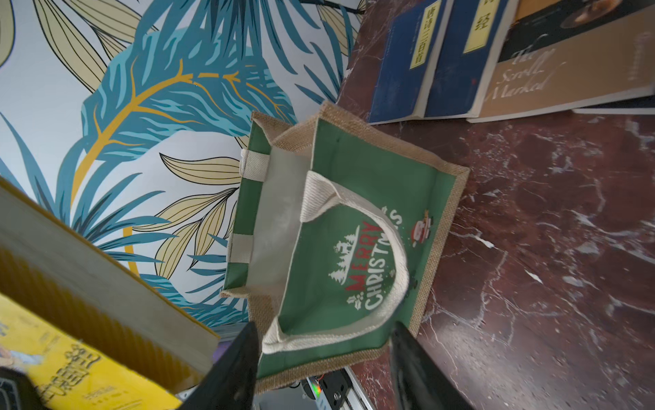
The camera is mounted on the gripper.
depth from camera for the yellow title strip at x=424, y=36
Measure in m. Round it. 0.37 m.
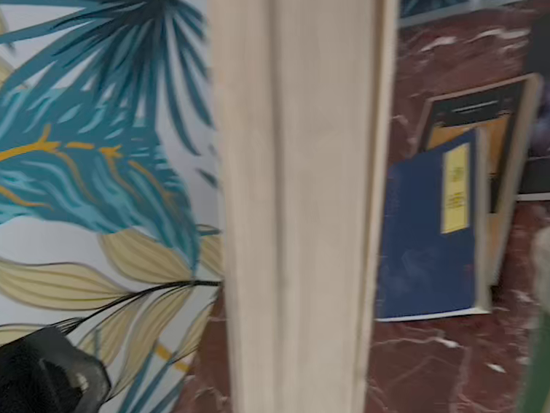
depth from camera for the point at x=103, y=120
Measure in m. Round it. 0.75 m.
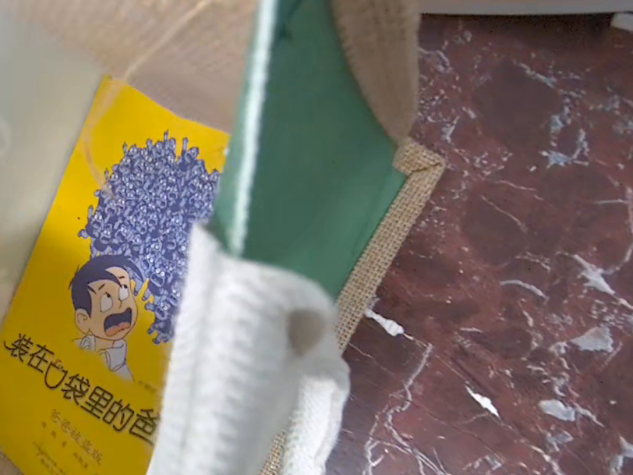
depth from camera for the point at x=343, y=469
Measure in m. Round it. 0.28 m.
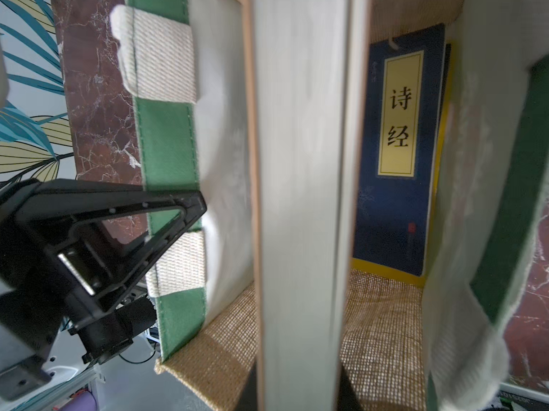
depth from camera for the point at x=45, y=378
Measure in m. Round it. 0.12 m.
